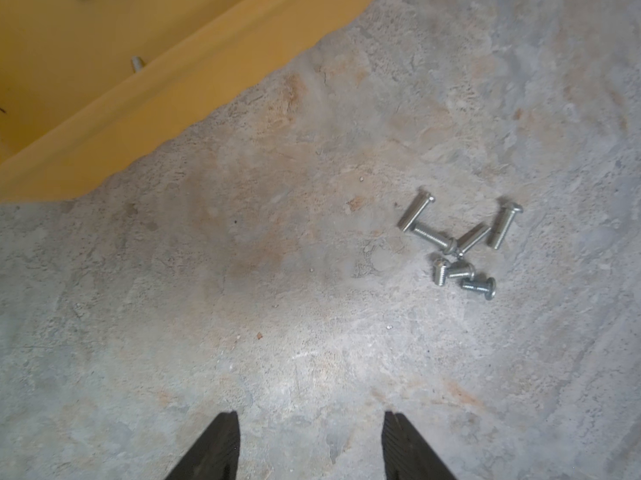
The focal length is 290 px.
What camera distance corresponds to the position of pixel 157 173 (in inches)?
5.90

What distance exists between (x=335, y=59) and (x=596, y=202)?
0.151m

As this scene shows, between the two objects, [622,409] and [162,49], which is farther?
[622,409]

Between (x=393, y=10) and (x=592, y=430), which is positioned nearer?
(x=393, y=10)

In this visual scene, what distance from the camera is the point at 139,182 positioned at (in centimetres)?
15.0

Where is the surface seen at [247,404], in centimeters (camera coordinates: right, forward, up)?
(-4.2, 16.2, -8.9)

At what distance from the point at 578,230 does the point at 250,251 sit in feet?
0.572

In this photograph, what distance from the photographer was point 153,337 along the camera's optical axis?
158 millimetres

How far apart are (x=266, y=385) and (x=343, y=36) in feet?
0.575

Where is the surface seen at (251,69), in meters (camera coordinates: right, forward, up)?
(-0.030, 0.128, 0.068)

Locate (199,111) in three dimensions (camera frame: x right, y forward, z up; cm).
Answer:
(-5.6, 13.6, 5.5)

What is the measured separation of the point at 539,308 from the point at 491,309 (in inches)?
1.03

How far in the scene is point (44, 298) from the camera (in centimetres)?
15.5

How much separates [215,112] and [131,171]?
0.052 meters

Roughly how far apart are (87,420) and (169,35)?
202 millimetres

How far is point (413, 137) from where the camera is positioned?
0.496 ft

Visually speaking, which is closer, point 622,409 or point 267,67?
point 267,67

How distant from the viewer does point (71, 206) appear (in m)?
0.151

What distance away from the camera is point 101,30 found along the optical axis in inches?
5.52

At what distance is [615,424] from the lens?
6.60 inches

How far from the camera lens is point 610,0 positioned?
0.148 m
